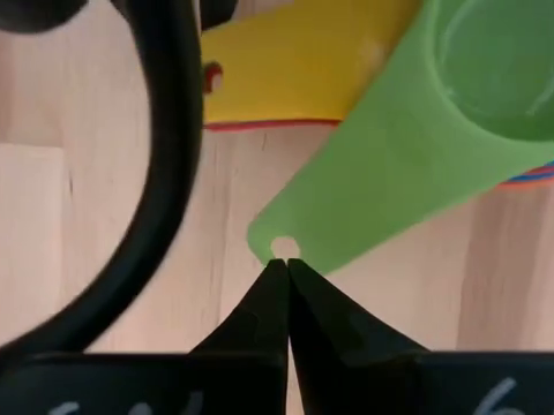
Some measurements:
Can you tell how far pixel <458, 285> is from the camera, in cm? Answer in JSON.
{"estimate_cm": 17.8}
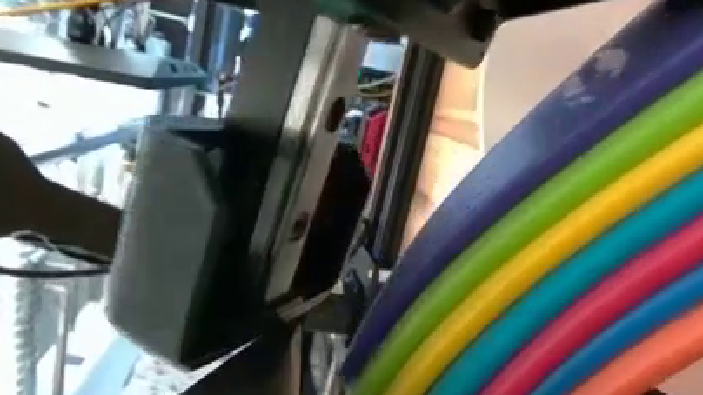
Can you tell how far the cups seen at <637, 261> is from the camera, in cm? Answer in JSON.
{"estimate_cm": 6.3}
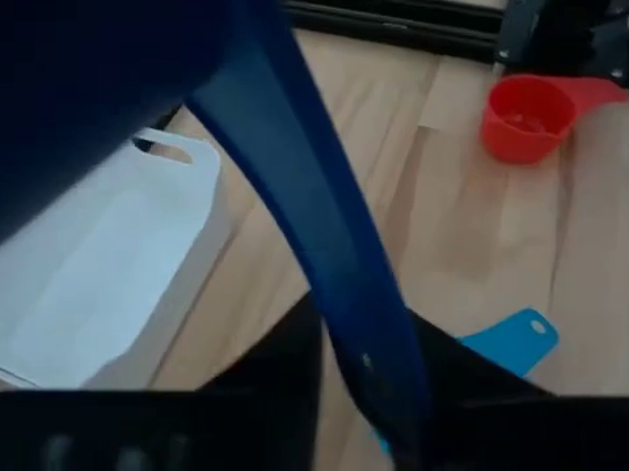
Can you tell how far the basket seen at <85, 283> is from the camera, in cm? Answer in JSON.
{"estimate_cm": 34.2}
